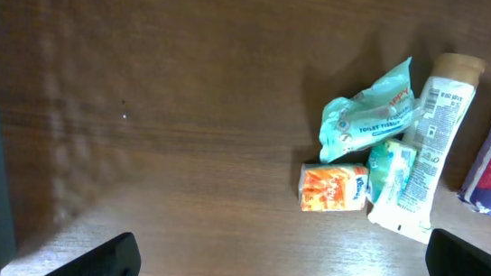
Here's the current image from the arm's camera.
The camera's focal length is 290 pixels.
<question>Does the TCP fall short of the goods at [333, 188] after 0.4 m along its heading?</question>
<answer>no</answer>
<question>In which direction and by how much should the end effector translate sideways to align with the goods at [333, 188]? Roughly is fine. Reply in plain English.</question>
<answer>Roughly 0.05 m right for the goods at [333, 188].</answer>
